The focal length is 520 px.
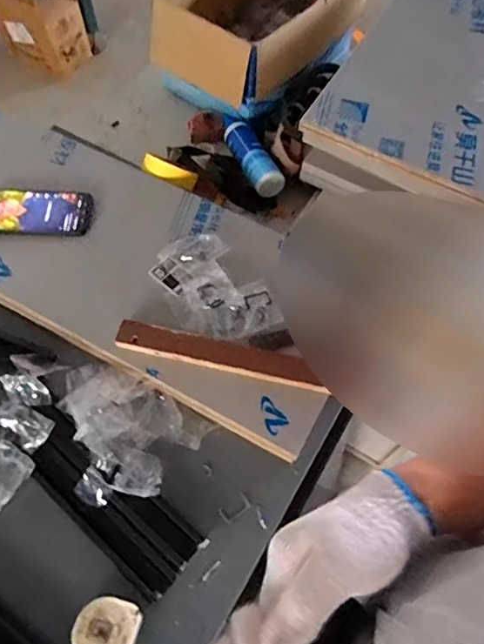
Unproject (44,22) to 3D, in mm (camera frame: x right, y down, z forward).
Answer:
(-685, -1041, 1815)

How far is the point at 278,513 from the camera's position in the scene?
0.619 meters

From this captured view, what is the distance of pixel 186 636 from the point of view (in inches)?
22.01

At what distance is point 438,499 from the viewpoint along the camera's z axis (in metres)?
0.359

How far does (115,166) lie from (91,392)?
0.369 metres

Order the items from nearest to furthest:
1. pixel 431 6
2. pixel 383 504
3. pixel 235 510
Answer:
pixel 383 504 → pixel 235 510 → pixel 431 6

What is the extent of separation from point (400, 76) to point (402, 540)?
819mm

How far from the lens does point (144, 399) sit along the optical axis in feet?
2.181

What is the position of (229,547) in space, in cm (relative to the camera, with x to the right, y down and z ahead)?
(-1.5, 26.2, 59.9)

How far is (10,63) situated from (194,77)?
4.951ft

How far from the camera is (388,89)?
36.62 inches

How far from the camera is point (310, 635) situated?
1.015 feet

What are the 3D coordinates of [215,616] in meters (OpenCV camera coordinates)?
(-0.030, 0.327, 0.572)

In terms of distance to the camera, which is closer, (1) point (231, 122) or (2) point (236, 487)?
(2) point (236, 487)

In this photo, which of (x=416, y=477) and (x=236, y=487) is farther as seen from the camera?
(x=236, y=487)

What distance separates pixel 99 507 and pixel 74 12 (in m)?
1.858

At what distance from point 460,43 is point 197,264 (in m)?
0.541

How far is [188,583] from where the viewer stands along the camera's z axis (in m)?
0.580

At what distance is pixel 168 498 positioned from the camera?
2.025ft

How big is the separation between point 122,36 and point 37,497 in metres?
1.837

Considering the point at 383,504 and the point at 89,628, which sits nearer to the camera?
the point at 383,504

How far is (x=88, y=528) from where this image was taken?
0.600 meters

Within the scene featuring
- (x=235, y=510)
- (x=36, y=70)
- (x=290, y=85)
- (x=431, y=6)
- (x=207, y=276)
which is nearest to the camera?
(x=235, y=510)
